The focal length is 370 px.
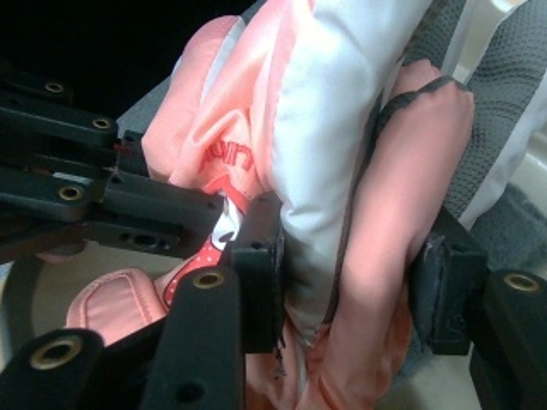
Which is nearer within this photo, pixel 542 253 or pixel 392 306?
pixel 392 306

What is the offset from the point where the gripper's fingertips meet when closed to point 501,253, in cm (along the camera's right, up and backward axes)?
(8.8, -1.6, -5.4)

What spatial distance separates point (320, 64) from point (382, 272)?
0.136 feet

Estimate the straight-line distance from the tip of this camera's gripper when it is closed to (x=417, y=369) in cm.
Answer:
9.8

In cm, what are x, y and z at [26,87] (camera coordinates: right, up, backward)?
(-8.2, 3.9, -13.1)

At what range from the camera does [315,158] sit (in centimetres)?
6.9

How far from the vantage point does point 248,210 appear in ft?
0.277

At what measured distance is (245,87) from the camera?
95 millimetres

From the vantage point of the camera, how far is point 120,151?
0.132m

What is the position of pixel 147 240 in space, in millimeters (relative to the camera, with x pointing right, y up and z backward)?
(-32, -9, -97)

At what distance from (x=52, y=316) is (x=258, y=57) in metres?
0.162

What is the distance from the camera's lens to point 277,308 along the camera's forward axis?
7.3 cm

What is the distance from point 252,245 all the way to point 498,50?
0.230 ft

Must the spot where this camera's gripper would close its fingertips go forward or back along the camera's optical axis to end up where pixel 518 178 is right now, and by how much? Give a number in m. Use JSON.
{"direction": "forward", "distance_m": 0.065}

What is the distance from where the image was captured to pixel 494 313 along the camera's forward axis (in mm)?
61

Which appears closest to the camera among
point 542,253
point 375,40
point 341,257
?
point 375,40

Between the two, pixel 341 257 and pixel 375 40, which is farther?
pixel 341 257

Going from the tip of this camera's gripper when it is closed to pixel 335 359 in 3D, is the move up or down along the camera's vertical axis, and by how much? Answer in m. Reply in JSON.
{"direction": "down", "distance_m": 0.028}

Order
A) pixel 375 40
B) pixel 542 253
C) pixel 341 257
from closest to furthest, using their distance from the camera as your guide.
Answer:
pixel 375 40
pixel 341 257
pixel 542 253

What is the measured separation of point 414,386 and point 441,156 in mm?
134

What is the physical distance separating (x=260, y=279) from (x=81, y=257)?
16.6 centimetres

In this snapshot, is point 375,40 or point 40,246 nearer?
point 375,40

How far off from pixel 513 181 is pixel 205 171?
15.8cm

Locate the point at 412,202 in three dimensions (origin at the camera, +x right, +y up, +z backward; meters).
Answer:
(0.027, 0.000, -0.070)

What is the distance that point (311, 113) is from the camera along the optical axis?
0.216 ft

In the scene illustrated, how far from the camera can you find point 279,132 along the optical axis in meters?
0.071

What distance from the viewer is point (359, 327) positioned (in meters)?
0.078
